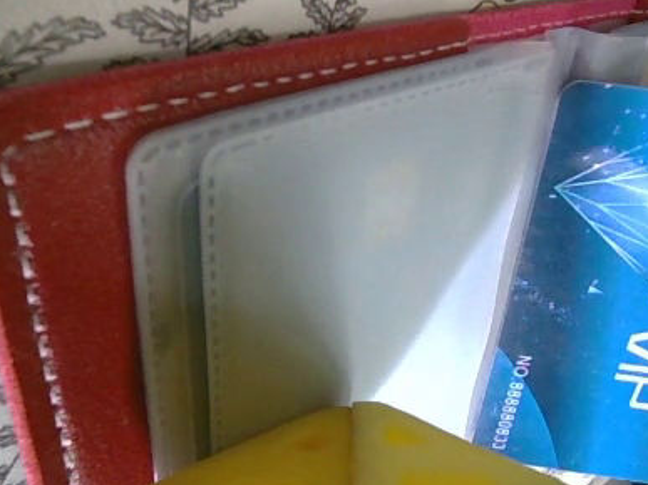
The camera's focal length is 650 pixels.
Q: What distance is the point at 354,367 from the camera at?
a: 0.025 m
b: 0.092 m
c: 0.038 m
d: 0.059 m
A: b
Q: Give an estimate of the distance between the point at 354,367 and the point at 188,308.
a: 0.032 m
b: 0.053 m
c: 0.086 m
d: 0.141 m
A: a
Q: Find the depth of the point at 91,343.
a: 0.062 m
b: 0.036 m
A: a
